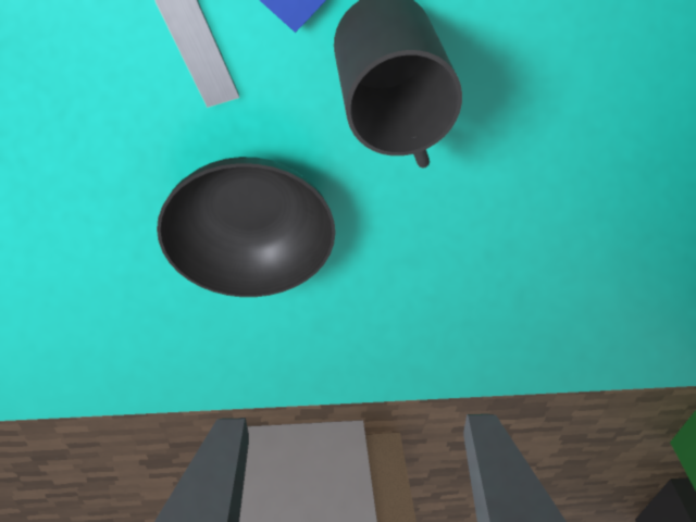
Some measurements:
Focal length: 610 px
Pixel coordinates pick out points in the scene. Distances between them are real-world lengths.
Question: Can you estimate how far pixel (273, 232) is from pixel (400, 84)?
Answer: 18 cm

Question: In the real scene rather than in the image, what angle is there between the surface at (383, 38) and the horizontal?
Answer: 90 deg

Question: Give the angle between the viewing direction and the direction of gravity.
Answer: 44 deg

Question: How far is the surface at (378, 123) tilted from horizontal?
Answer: 90 deg

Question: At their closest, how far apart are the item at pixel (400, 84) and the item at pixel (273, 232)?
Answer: 7 cm

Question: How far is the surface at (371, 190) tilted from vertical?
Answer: 90 deg

